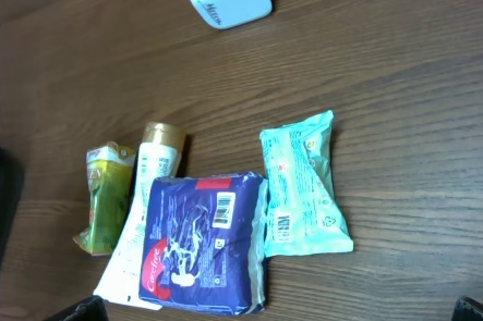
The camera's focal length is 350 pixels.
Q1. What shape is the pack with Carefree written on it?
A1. Roughly square with soft edges

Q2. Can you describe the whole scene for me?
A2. Several small packaged items lie close together on a dark brown wood-grain surface, including a green and yellow pack, a white tube with a gold cap, a dark purple Carefree pack and a light turquoise packet. Part of a pale blue and white object shows at the top edge. Dark shapes peek in at the left edge and the bottom corners.

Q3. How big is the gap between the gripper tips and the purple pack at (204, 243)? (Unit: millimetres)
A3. 234 millimeters

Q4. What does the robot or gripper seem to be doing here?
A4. It may be getting ready to pick up or sort the small packaged items on the table, though nothing is being held in view.

